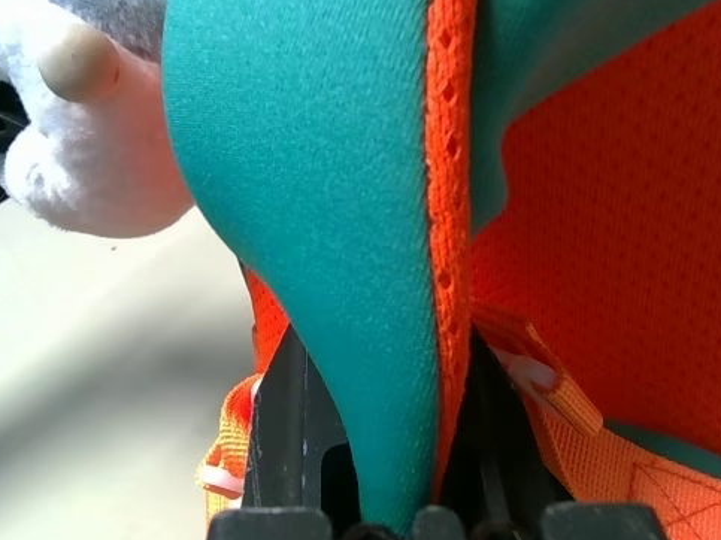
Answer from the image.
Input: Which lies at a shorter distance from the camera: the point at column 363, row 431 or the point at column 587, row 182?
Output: The point at column 363, row 431
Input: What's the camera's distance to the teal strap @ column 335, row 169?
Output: 72 millimetres
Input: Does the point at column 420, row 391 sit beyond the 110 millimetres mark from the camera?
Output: No
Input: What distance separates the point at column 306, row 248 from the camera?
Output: 77 millimetres
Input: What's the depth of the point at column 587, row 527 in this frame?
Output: 68 millimetres
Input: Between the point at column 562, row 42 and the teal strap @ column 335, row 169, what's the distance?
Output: 32 millimetres
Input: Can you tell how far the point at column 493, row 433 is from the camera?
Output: 84 millimetres
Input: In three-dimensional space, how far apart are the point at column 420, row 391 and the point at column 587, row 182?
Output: 77 millimetres
